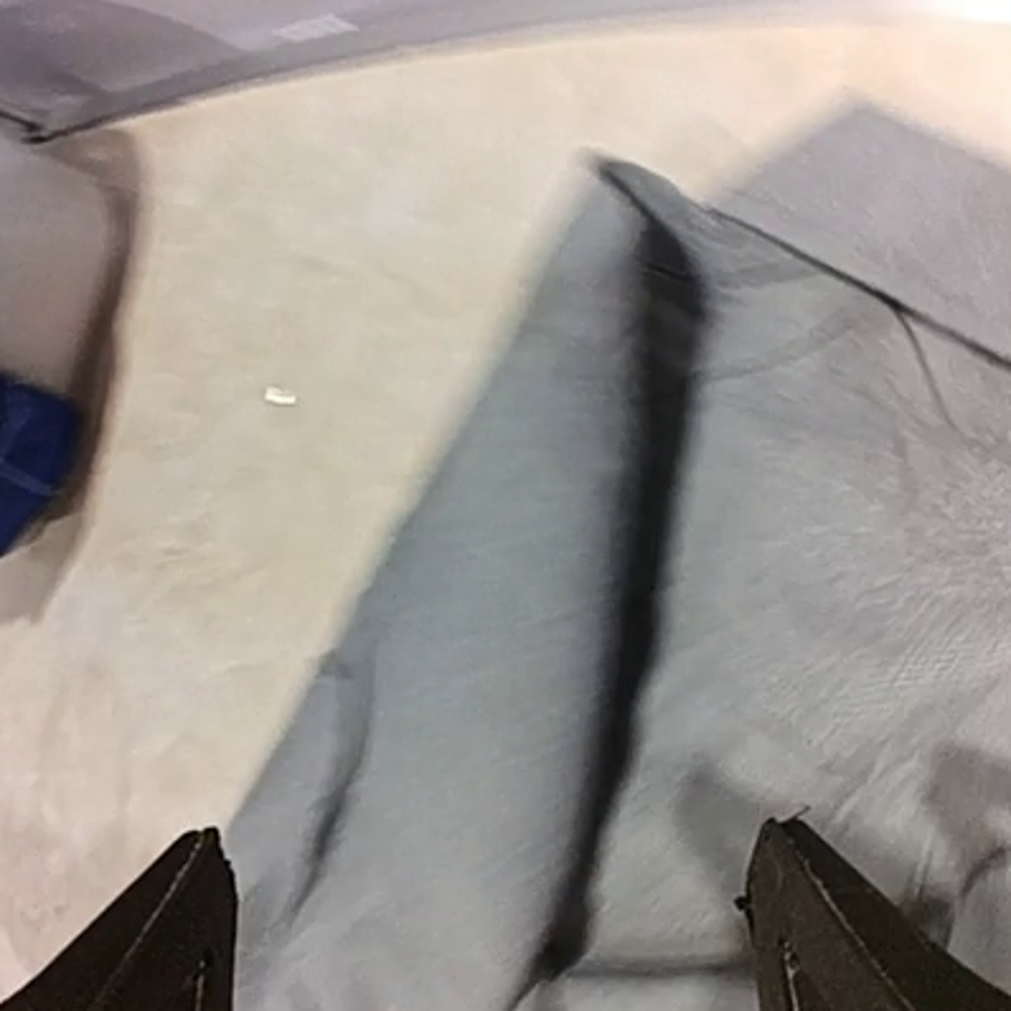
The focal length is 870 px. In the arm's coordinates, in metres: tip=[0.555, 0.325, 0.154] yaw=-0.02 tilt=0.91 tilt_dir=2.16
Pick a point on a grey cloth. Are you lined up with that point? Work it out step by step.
Grey cloth: pixel (852, 499)
Where the gripper would land, going straight down: (794, 761)
Error right in the image ≈ 0.019 m
Error up in the image ≈ 0.061 m
Image right, in the arm's axes = (cos(yaw), sin(yaw)) = (cos(-0.02), sin(-0.02)) = (1.000, -0.020)
Image up, in the arm's axes = (-sin(yaw), cos(yaw)) = (0.020, 1.000)
Move = error right × image right + error up × image up = 0.019 × (1.000, -0.020) + 0.061 × (0.020, 1.000) = (0.020, 0.061) m
Goal = tip + move = (0.555, 0.325) + (0.020, 0.061) = (0.575, 0.386) m
Length of the move = √(0.020² + 0.061²) = 0.064 m
Lined up (within 0.02 m)? 0.064 ≥ 0.02, so no
